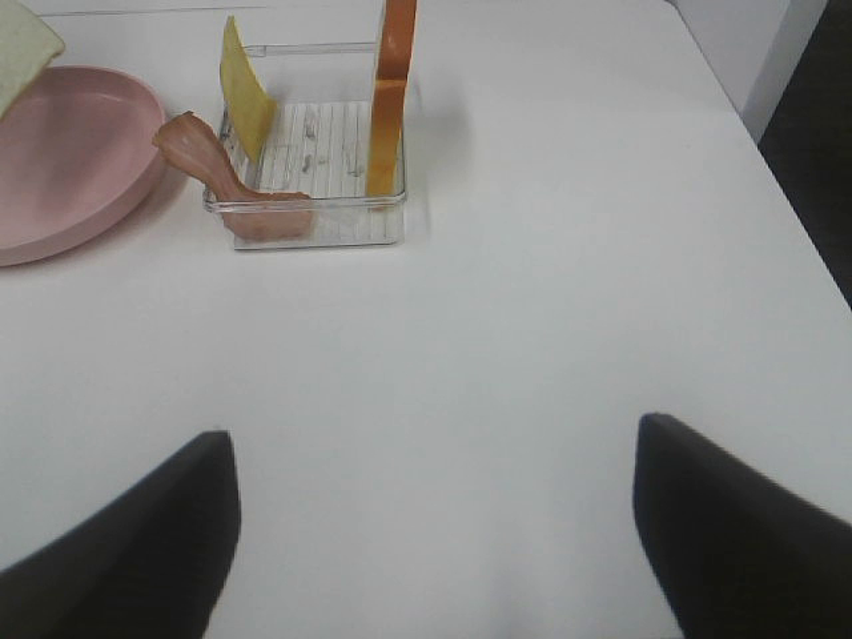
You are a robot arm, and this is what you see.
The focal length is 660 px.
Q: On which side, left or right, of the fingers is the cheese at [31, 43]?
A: I'd say left.
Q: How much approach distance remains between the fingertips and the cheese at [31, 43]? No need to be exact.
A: About 36 cm, forward only.
